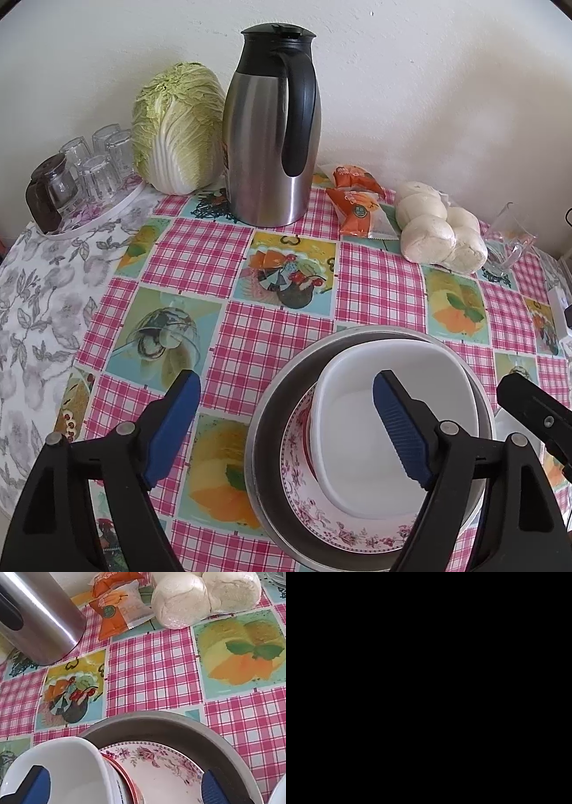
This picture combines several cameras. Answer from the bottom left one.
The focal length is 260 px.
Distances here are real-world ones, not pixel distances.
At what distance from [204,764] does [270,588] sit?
0.29 m

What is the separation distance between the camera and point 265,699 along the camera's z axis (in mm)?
264

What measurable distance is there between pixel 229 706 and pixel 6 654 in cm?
42.6

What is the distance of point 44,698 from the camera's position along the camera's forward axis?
1.282 ft

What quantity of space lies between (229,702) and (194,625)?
12.8 centimetres

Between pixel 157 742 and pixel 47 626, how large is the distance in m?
0.27

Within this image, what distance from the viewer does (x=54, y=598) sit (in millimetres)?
373

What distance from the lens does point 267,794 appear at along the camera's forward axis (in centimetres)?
21.8

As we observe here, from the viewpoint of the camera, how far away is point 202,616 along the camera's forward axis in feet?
1.10

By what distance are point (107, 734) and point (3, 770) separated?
0.733ft

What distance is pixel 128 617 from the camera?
0.37m

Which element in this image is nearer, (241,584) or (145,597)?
(241,584)

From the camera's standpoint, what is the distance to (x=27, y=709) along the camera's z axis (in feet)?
1.28

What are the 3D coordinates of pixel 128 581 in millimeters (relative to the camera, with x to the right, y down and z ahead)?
(-22, -180, 416)

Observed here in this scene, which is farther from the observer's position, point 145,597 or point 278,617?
point 145,597

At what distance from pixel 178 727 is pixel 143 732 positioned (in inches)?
1.37

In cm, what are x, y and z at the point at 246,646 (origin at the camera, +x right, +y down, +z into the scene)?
(12.7, -5.2, 30.1)

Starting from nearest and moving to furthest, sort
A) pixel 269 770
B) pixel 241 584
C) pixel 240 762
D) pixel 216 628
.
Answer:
pixel 240 762
pixel 269 770
pixel 241 584
pixel 216 628

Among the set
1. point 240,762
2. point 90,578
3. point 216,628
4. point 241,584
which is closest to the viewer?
point 240,762

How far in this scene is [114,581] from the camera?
0.42 m

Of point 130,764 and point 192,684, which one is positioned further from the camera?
point 192,684

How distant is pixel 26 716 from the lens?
0.38 m

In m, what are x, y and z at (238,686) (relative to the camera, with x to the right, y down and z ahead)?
(0.107, -0.002, 0.283)
